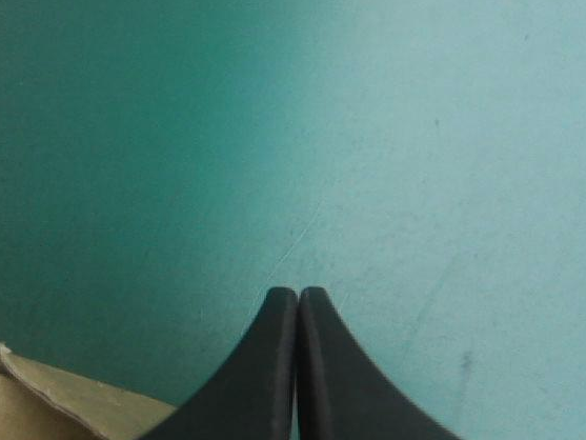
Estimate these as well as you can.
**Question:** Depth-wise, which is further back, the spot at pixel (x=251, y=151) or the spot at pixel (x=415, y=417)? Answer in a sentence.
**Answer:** Of the spot at pixel (x=251, y=151) and the spot at pixel (x=415, y=417), the one farther from the camera is the spot at pixel (x=251, y=151).

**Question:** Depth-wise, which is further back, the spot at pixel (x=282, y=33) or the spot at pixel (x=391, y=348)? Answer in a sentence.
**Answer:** Of the spot at pixel (x=282, y=33) and the spot at pixel (x=391, y=348), the one farther from the camera is the spot at pixel (x=282, y=33).

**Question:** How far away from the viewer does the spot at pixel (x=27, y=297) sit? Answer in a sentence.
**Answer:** The range from the camera to the spot at pixel (x=27, y=297) is 12.3 in.

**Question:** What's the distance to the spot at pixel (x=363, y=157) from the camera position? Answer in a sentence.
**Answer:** The distance from the camera to the spot at pixel (x=363, y=157) is 12.8 in.

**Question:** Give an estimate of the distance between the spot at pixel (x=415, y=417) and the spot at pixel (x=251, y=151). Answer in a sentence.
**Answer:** The real-world distance between the spot at pixel (x=415, y=417) and the spot at pixel (x=251, y=151) is approximately 10.8 in.

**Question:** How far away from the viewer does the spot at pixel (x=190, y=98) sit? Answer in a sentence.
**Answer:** The distance from the camera to the spot at pixel (x=190, y=98) is 13.7 in.

